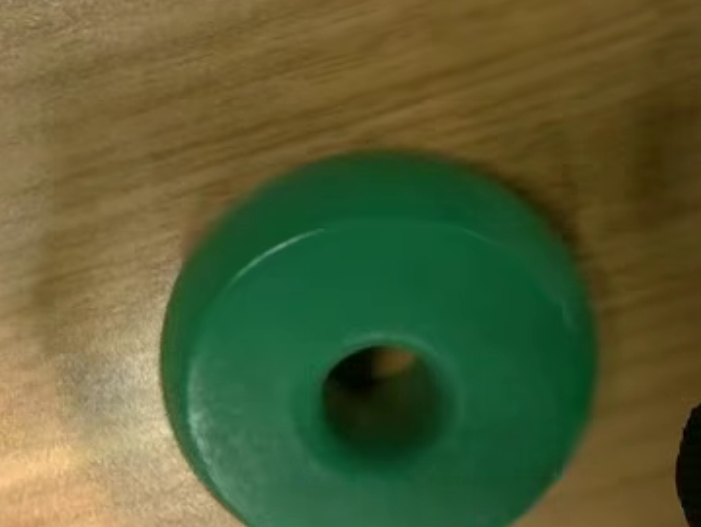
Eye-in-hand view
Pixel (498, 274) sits 92mm from the camera.
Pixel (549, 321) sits 95mm from the camera.
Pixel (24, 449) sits 122mm from the camera.
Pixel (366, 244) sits 90mm from the camera.
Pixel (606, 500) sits 130mm from the camera.
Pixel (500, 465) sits 102mm from the camera.
